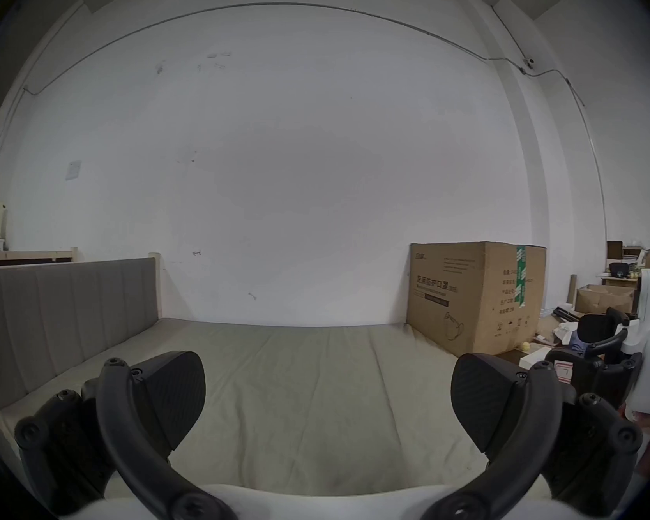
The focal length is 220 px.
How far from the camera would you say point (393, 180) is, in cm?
127 cm
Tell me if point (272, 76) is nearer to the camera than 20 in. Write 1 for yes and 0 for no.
0
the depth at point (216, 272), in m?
1.15 m
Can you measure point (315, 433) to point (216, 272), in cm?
99 cm
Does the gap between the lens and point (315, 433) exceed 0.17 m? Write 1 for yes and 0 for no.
1
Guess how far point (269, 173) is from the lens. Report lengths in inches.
46 in
